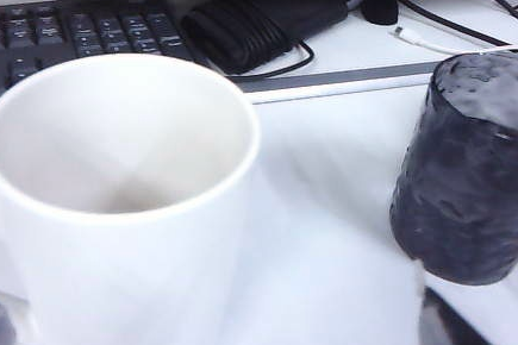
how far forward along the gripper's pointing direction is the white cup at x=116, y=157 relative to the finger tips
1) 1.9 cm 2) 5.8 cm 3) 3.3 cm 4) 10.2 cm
4) 10.2 cm
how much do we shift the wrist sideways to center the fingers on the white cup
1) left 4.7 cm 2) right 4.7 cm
1) left 4.7 cm
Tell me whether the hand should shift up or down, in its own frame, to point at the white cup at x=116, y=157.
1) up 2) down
2) down
